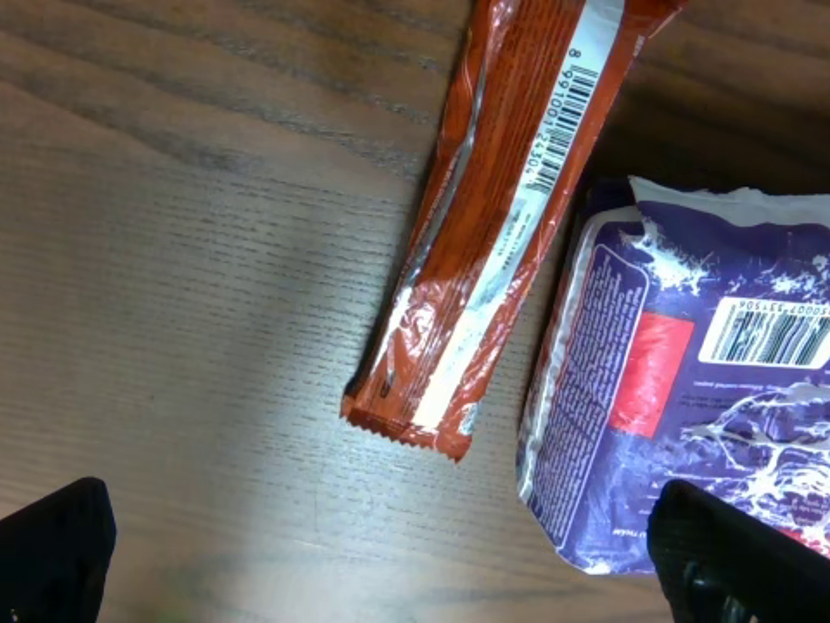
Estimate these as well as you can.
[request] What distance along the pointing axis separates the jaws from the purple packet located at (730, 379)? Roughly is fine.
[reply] Projected onto the approach axis, the distance from the fingertips to the purple packet located at (730, 379) comes to 5 centimetres.
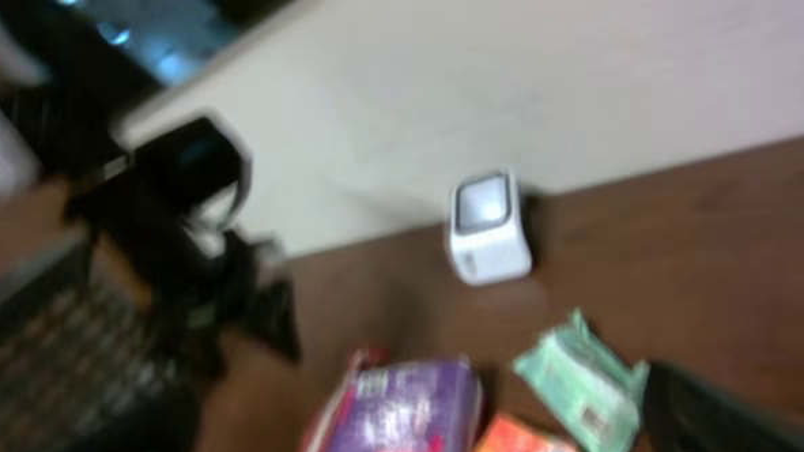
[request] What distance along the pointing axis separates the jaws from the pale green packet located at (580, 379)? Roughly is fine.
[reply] Projected onto the approach axis, the distance from the fingertips to the pale green packet located at (580, 379) comes to 19 centimetres.
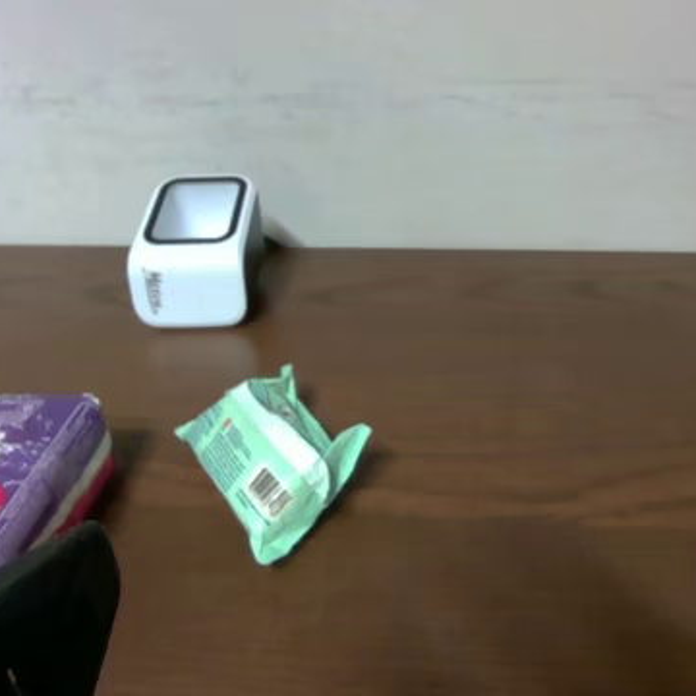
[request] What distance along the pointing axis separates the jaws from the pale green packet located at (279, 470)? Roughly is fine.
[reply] Projected onto the approach axis, the distance from the fingertips to the pale green packet located at (279, 470) comes to 18 centimetres.
